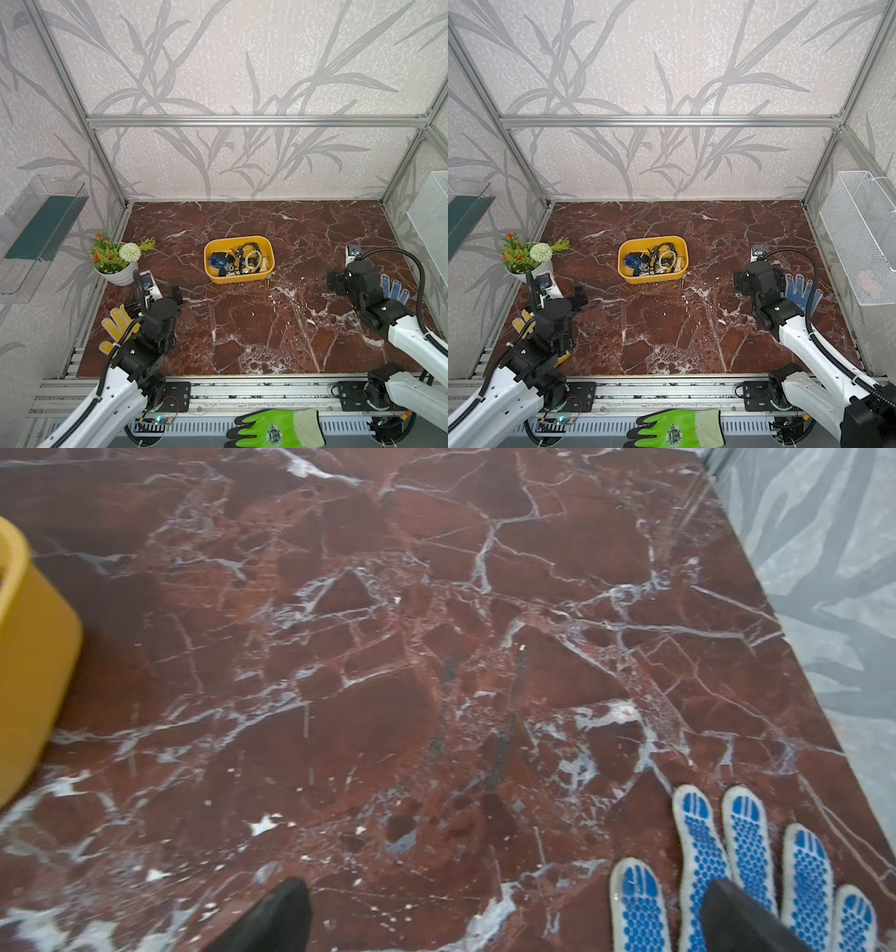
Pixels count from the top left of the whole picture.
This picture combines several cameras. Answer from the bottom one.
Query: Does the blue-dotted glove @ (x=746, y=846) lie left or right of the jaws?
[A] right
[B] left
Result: [A] right
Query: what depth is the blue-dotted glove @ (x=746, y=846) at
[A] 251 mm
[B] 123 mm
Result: [A] 251 mm
